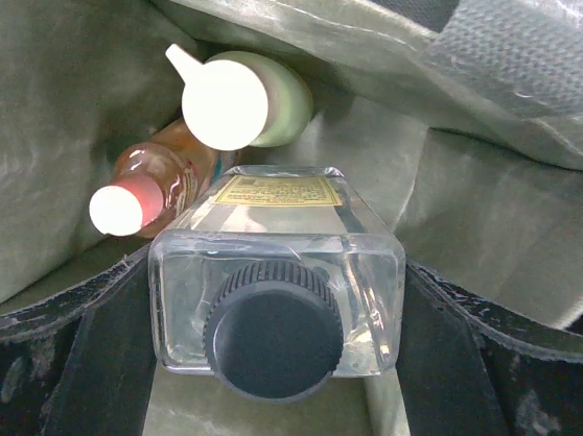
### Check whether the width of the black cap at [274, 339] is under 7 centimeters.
yes

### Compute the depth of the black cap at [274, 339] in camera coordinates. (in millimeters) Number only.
96

